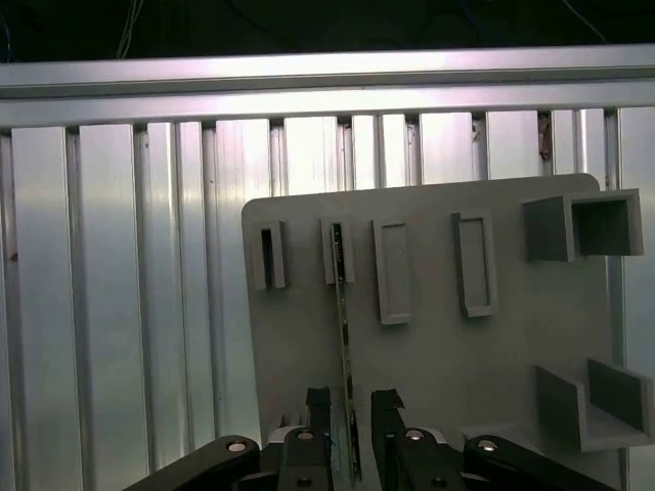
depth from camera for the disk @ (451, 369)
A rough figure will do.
I can't spot any disk.
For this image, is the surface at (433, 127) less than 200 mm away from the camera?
No.
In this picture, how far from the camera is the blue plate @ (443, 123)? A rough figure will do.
I don't see the blue plate anywhere in the frame.
